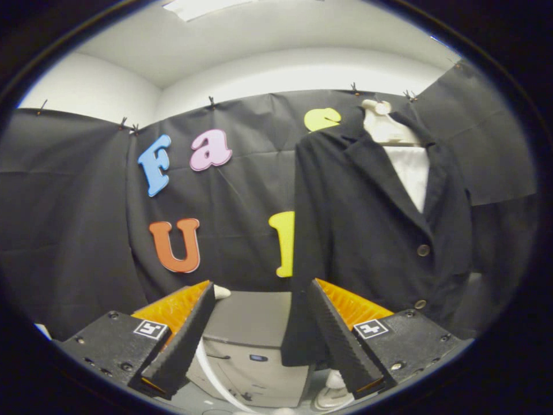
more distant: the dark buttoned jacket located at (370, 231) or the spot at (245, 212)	spot at (245, 212)
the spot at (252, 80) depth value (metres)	0.887
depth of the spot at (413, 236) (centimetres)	25.1
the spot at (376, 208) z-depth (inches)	10.7
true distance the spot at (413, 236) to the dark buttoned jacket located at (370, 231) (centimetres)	9.0
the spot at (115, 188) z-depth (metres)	0.725
